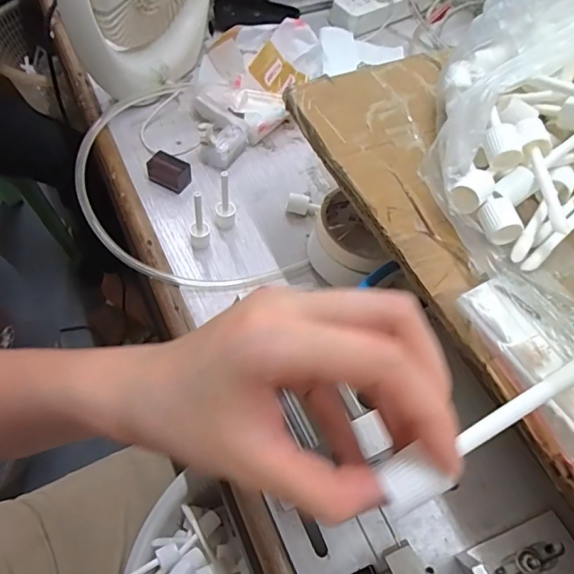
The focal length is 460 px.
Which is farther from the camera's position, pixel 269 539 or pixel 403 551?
pixel 269 539

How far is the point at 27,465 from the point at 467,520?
720mm

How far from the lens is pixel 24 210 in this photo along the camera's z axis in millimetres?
1331

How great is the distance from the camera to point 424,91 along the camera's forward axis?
0.36 m

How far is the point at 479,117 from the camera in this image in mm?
271

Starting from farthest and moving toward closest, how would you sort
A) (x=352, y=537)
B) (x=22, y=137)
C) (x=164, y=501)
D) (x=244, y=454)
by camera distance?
(x=22, y=137) > (x=164, y=501) > (x=352, y=537) > (x=244, y=454)

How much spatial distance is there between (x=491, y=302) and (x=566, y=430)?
6.7cm

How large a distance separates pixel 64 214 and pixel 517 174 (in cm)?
124.1

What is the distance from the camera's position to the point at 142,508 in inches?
17.87

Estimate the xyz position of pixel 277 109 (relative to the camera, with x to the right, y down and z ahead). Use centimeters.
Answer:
(-1.2, -19.2, 50.7)

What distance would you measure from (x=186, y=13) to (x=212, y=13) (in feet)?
0.35

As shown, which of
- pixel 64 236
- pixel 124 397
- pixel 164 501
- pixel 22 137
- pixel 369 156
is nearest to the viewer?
pixel 124 397

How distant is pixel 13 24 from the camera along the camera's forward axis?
0.92 m

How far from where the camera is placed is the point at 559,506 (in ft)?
0.87

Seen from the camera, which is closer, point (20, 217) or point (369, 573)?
point (369, 573)

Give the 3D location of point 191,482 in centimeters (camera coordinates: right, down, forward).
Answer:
(-10.3, 20.8, 47.5)

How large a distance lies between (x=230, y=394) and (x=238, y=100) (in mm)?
398

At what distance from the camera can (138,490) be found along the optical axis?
18.25 inches

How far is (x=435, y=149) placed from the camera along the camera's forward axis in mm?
291

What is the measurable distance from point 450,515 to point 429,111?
27.1cm

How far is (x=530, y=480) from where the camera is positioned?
0.905 feet

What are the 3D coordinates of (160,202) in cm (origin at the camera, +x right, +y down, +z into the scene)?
(-13.0, -8.5, 46.3)

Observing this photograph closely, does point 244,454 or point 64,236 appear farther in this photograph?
point 64,236
